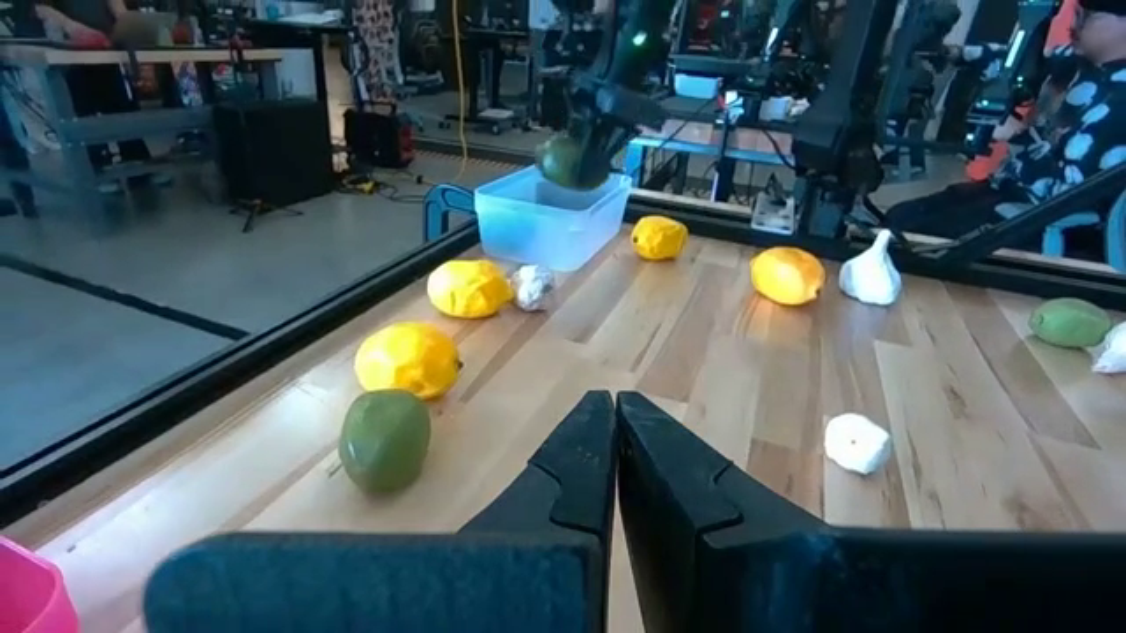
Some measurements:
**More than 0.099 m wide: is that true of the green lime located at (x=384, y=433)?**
No

